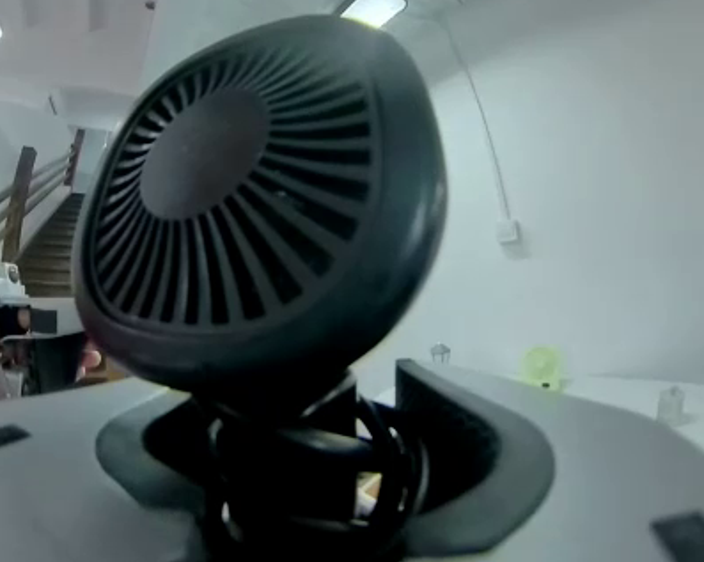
Along the viewing direction, how far away is the point at column 148, row 55, in m? Tell me briefly.
From the lens, the point at column 148, row 55 is about 0.90 metres away.

How far into the scene is the point at column 550, row 289, counting from the camera, in m? Tell me briefly.
The depth of the point at column 550, row 289 is 0.97 metres.

I'd like the distance from the camera to the point at column 91, row 109. I need it in m. Tell me briefly.
The range from the camera to the point at column 91, row 109 is 3.15 metres.

